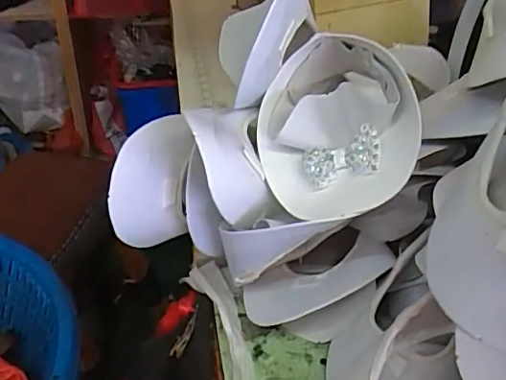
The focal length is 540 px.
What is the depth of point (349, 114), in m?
0.342
